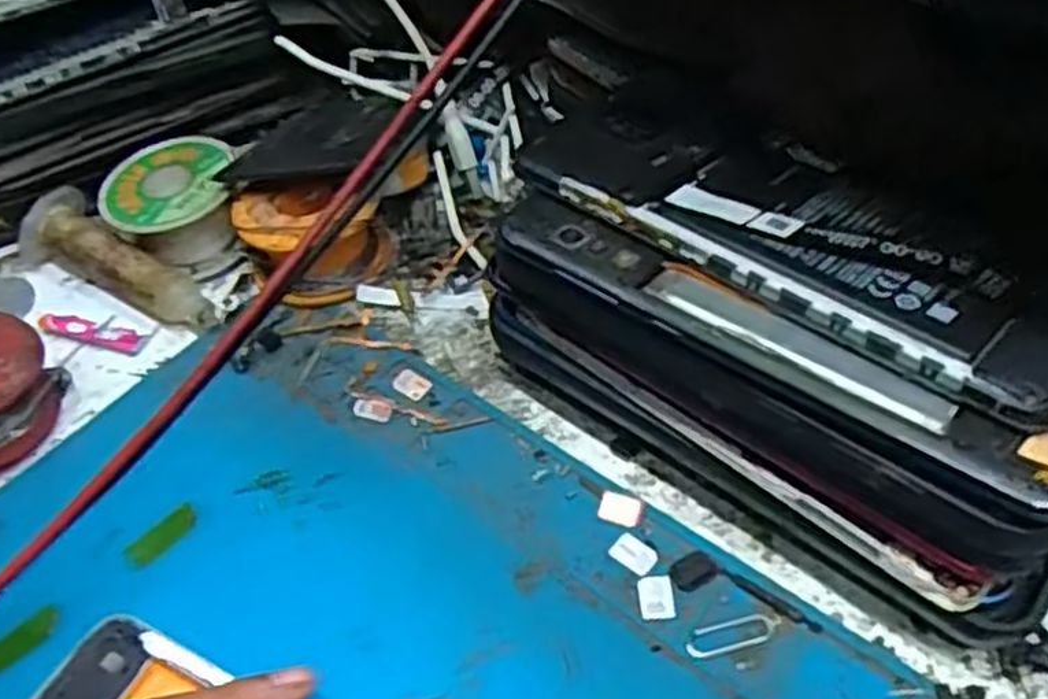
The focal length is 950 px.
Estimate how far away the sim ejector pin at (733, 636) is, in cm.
25.7
